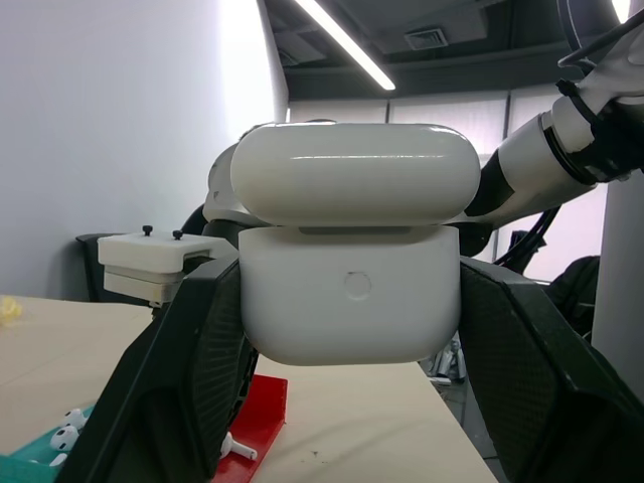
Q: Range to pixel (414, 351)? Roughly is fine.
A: ~9 cm.
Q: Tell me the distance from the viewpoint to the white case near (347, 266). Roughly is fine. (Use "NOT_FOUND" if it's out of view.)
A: ~8 cm.
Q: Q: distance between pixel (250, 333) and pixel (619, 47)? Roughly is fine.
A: ~30 cm.
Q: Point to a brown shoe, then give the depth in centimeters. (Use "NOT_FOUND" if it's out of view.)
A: NOT_FOUND
